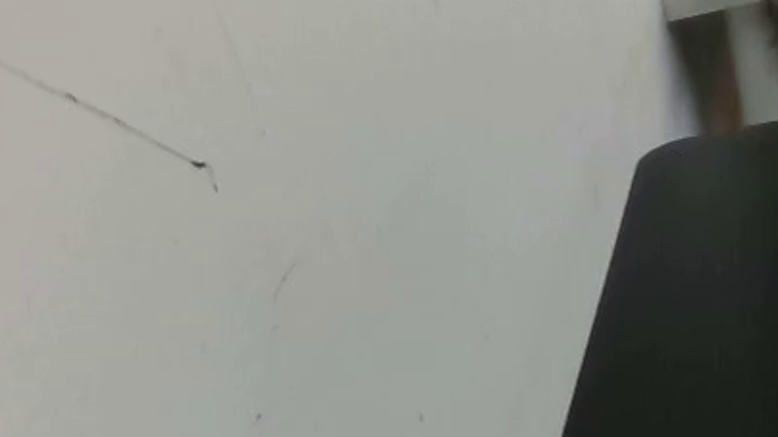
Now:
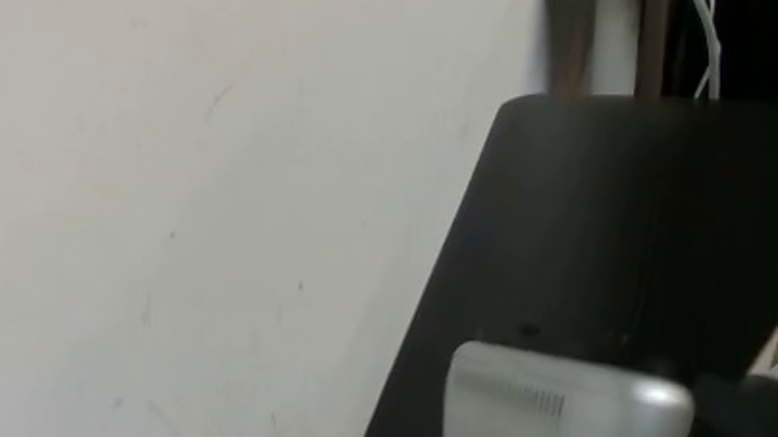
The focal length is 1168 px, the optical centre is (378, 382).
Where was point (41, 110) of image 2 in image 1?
[92, 354]
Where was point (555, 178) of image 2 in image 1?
[700, 227]
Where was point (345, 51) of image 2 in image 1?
[427, 180]
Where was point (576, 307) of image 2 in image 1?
[738, 360]
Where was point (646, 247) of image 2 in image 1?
out of view
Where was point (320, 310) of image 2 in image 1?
[451, 432]
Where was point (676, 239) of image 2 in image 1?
out of view
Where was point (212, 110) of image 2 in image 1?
[281, 289]
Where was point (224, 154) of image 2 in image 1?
[303, 325]
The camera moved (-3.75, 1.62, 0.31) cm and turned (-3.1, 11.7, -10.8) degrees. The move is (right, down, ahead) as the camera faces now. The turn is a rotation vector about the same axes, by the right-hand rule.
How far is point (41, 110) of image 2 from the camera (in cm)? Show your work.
Match in image 1: (92, 354)
Lens distortion: small
With the camera's turn undone = (92, 354) rotated by (3.1, -11.7, 10.8) degrees = (-161, 205)
Shift in x = -161 − 41 = -202 px
Pixels from centre = -161 − 378 = -539 px
Depth = (focal length × move right − pixels from centre × move ahead) / shift = (1168 × (-3.75) − (-539) × 0.31) / (-202) = (-4380 − (-167.09)) / (-202) = -4212.91 / (-202) = 20.9 cm
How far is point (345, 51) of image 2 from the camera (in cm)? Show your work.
Match in image 1: (427, 180)
Lens distortion: small
With the camera's turn undone = (427, 180) rotated by (3.1, -11.7, 10.8) degrees = (232, 103)
Shift in x = 232 − 345 = -113 px
Pixels from centre = 232 − 378 = -146 px
Depth = (focal length × move right − pixels from centre × move ahead) / shift = (1168 × (-3.75) − (-146) × 0.31) / (-113) = (-4380 − (-45.26)) / (-113) = -4334.74 / (-113) = 38.4 cm
